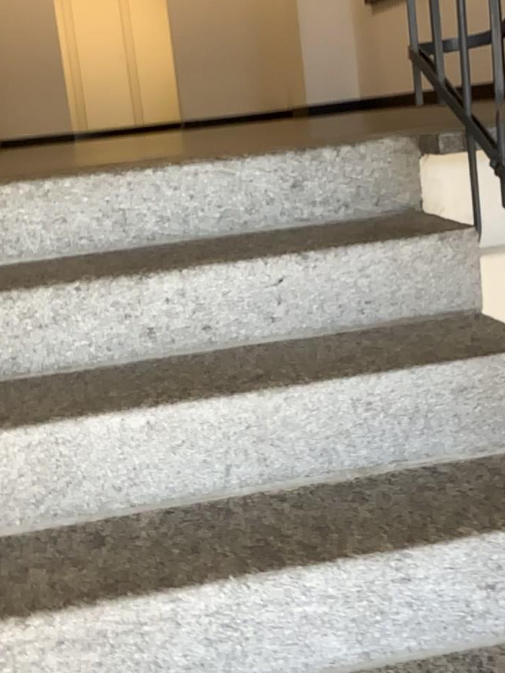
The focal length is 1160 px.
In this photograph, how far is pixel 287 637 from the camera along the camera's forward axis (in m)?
1.50

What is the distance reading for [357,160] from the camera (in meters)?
2.35

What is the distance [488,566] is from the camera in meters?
1.53

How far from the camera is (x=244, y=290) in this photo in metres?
2.03

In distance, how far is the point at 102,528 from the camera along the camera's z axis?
5.50 ft

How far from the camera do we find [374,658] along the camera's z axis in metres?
1.53

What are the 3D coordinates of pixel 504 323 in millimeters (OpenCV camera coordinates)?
(494, -27, 2279)

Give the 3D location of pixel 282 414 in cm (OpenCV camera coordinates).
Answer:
(4, 12, 176)

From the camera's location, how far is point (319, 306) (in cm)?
204

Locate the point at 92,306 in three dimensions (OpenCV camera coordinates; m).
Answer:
(-0.27, -0.05, 1.99)

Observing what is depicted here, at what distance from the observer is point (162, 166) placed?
7.73 ft

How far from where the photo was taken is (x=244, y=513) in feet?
5.47
